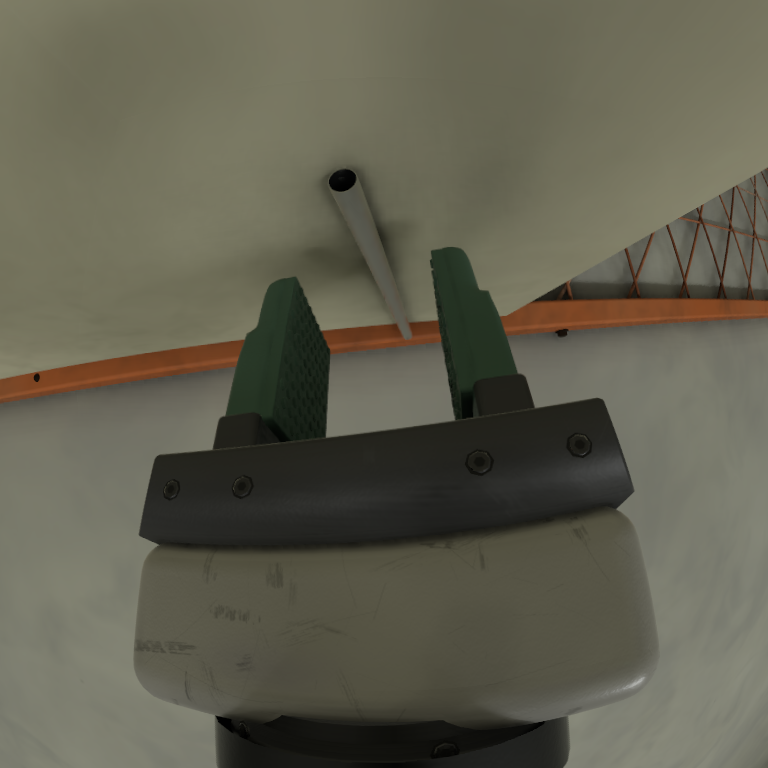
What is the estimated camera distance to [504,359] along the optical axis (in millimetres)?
82

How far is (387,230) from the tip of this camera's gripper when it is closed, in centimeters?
2.9

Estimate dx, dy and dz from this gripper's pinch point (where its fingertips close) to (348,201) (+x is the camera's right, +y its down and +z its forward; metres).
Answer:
(-0.006, -0.022, -0.033)

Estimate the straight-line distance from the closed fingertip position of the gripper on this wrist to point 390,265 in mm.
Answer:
47

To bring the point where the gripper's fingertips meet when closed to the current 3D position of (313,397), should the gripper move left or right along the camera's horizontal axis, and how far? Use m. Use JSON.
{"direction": "left", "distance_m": 0.018}

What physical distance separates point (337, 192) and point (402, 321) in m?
0.15

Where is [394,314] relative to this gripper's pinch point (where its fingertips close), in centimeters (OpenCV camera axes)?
(0.9, -1.4, 9.5)

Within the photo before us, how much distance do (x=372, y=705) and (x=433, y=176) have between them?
0.12 m

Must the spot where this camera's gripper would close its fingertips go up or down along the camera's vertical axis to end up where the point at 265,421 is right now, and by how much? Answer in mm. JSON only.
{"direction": "down", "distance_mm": 35}

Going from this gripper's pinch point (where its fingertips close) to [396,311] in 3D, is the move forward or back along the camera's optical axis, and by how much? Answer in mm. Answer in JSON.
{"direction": "forward", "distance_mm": 87}

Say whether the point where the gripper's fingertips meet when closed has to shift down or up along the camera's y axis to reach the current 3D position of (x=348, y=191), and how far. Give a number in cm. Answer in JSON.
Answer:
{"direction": "up", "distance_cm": 2.3}

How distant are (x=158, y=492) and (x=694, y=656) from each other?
0.73 meters

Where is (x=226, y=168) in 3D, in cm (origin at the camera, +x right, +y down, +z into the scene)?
(-3.9, -5.4, 8.2)

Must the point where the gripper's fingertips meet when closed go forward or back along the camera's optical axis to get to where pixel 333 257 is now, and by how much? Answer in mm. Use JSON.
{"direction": "forward", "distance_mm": 21}

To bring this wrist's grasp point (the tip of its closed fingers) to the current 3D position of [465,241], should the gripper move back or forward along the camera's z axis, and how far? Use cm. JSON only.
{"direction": "forward", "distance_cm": 2.1}

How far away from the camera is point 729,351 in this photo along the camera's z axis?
0.41m

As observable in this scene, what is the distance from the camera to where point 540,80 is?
62 millimetres

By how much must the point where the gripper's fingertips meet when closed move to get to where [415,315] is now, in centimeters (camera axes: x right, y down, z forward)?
(2.5, -2.0, 13.4)

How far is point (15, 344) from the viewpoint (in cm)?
15.5

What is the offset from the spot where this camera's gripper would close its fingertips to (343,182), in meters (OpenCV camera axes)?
(-0.008, -0.030, -0.031)
